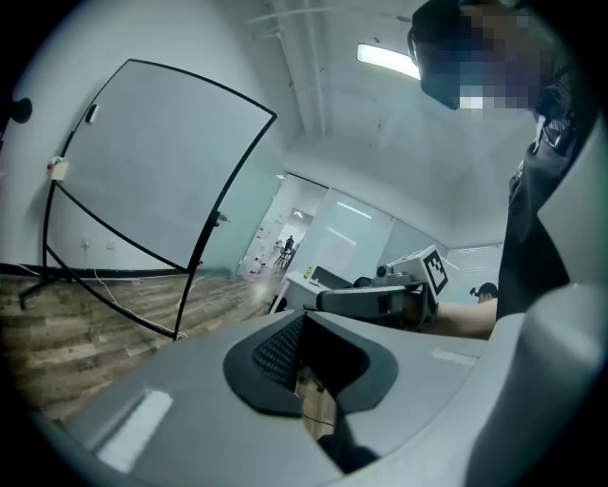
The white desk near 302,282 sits 2.2 metres from the camera.
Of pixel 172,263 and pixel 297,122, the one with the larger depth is pixel 297,122.
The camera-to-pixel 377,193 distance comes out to 2.6 metres.
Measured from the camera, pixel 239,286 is 2.7 metres away.
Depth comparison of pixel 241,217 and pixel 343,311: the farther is pixel 241,217.
